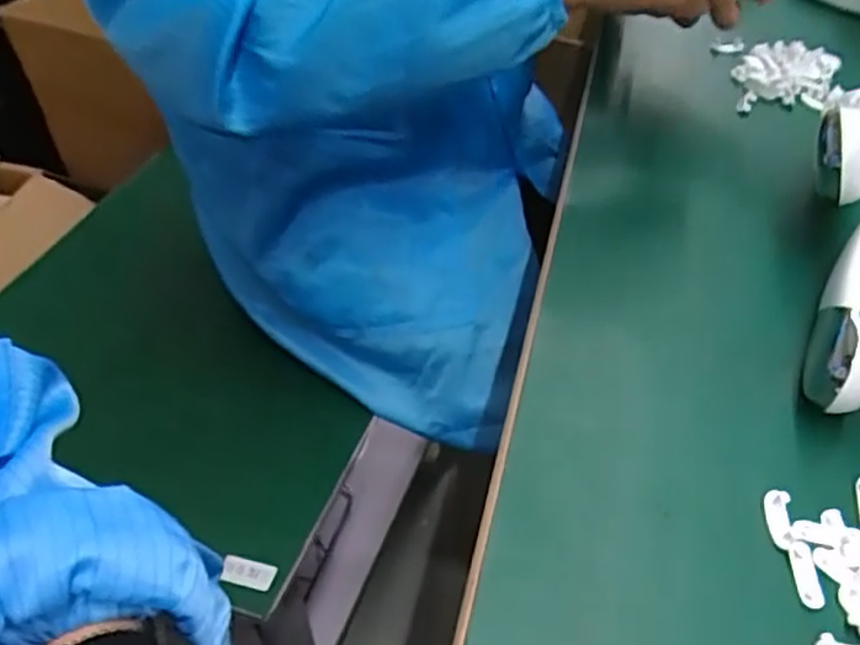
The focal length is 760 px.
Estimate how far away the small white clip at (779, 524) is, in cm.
32.2
